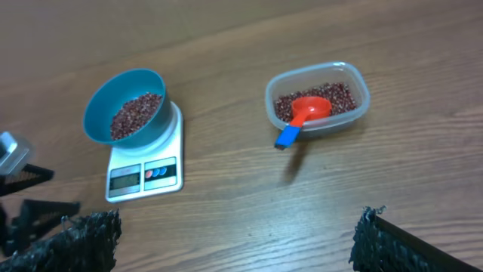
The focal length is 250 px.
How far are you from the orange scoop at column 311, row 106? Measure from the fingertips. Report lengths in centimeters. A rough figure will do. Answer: 36
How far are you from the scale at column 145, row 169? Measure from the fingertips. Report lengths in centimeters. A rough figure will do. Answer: 41
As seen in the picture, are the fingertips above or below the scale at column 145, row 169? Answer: below
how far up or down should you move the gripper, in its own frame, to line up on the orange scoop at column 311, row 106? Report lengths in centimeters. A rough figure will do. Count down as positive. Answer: 6
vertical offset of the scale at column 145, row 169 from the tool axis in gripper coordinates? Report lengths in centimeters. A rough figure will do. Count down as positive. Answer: 18
